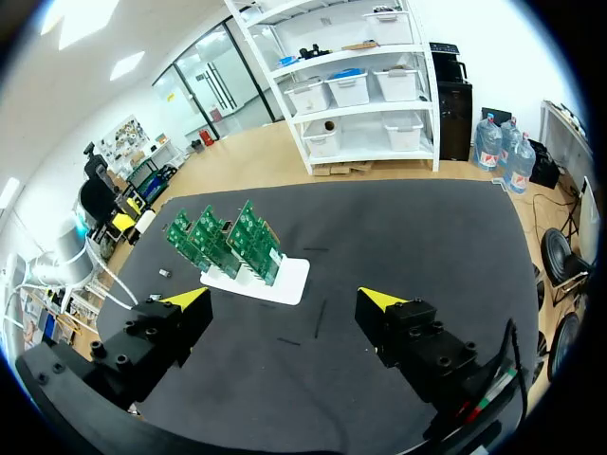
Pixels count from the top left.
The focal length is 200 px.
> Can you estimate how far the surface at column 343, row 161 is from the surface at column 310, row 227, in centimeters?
Roughly 142.5cm.
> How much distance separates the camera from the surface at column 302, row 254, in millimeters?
Roughly 340mm from the viewpoint.
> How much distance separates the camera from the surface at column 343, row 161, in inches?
I'd say 64.2in.
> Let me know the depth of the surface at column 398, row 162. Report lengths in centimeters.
147.7cm, roughly.
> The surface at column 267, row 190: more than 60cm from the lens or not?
No
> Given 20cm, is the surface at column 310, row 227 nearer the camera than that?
No
